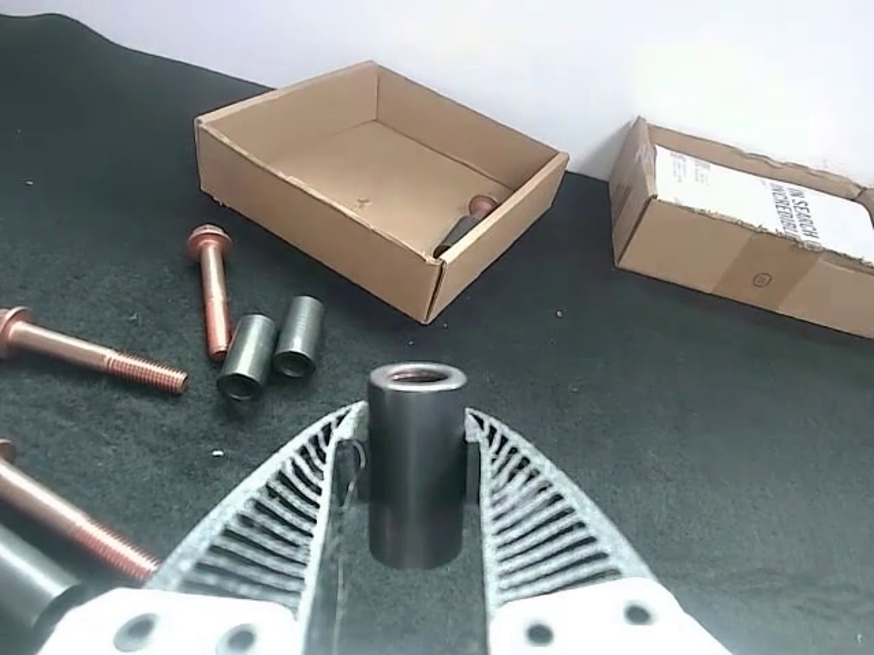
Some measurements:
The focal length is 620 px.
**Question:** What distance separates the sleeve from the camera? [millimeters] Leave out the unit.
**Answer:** 117

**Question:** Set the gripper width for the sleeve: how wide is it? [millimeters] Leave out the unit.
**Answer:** 20

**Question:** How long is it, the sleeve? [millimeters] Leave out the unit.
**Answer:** 40

